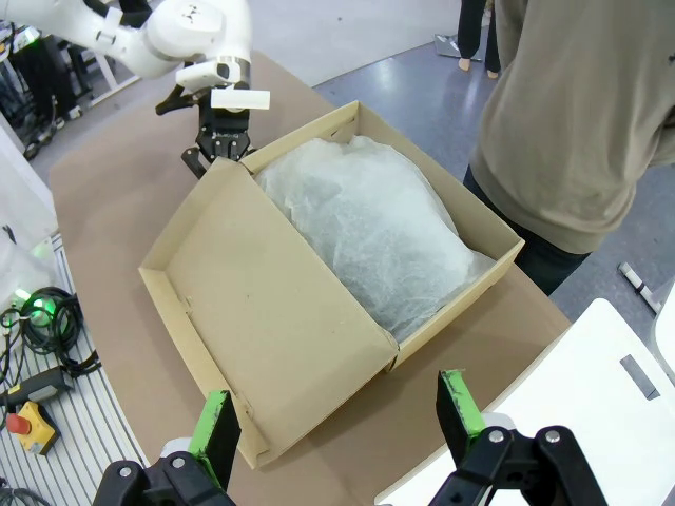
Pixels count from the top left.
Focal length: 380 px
the surface at <592, 269> or the surface at <438, 98> in front: The surface at <592, 269>
nearer of the surface at <170, 244> and the surface at <482, 442>: The surface at <482, 442>
sensor-to-surface at <239, 268> distance: 47 cm
the surface at <546, 327> distance from lens: 49 cm
estimated 3D distance, the surface at <239, 268> to the surface at <438, 98>: 208 cm
